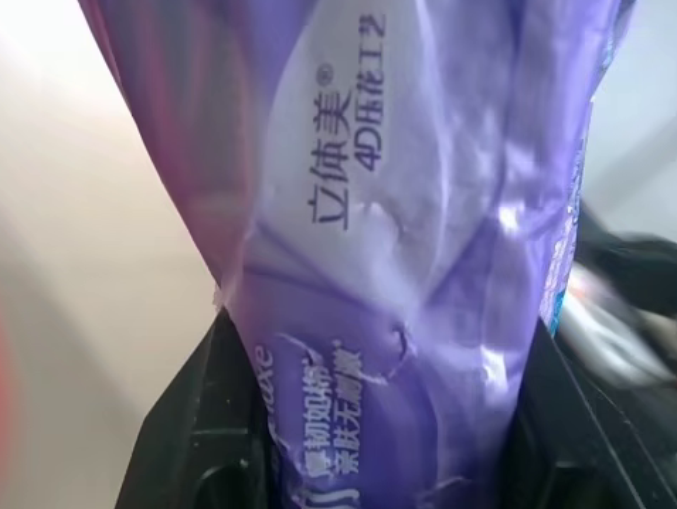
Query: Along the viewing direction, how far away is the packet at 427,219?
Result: 0.057 metres
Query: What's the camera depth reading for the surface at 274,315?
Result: 0.058 metres
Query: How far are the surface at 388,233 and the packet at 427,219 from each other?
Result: 0.004 metres
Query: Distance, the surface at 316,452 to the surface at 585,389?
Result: 0.034 metres
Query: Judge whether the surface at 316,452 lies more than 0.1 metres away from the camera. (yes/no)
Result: no
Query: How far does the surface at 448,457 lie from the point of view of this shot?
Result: 0.060 metres
